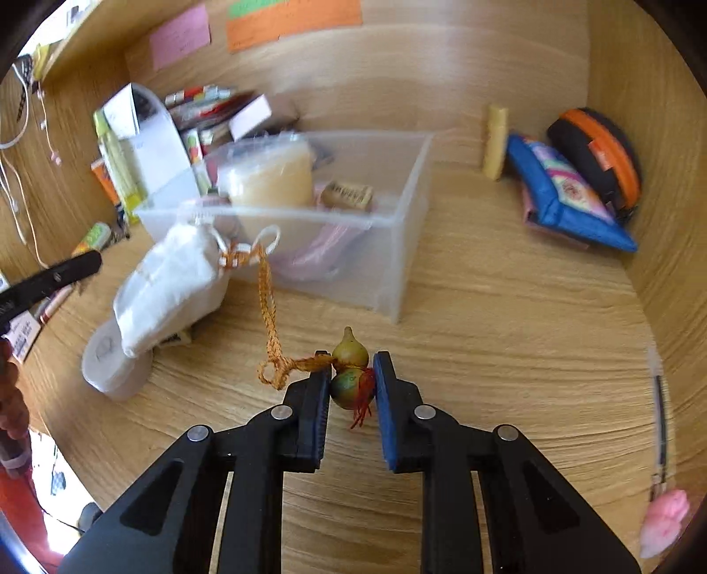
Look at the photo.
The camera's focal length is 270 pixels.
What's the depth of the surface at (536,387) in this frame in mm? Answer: Looking through the camera, the surface at (536,387) is about 130 mm away.
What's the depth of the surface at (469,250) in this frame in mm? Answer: The z-distance from the camera to the surface at (469,250) is 217 mm.
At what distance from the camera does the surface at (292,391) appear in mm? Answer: In this image, the depth of the surface at (292,391) is roughly 92 mm.
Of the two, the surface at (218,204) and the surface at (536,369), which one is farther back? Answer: For the surface at (218,204) versus the surface at (536,369), the deeper object is the surface at (218,204).
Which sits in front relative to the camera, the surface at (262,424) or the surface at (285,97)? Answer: Between the surface at (262,424) and the surface at (285,97), the lens is nearest to the surface at (262,424).
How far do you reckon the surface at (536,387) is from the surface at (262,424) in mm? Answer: The surface at (262,424) lies at a distance from the surface at (536,387) of about 153 mm.
